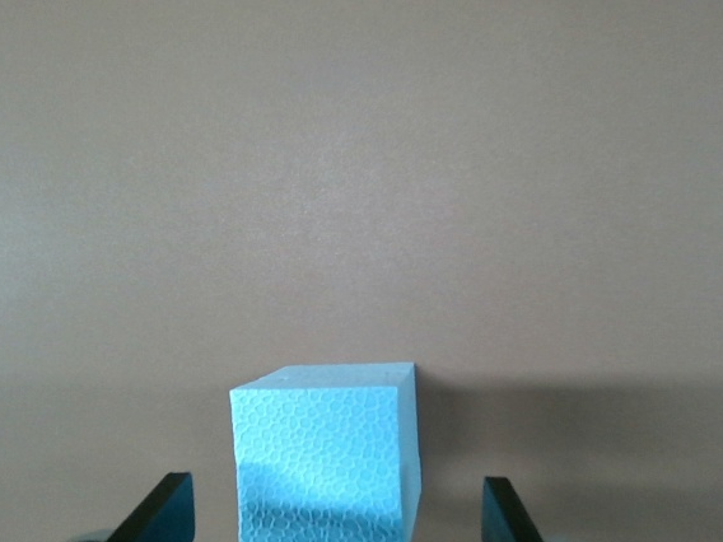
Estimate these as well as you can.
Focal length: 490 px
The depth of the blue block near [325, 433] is 7in.
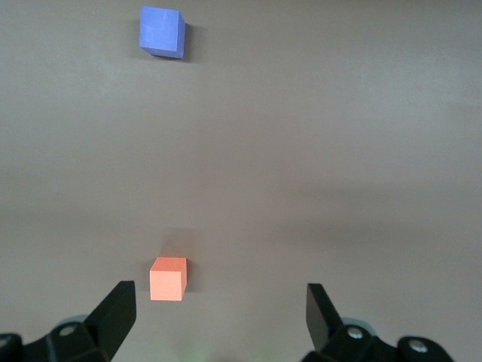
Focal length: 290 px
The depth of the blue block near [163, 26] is 18in.
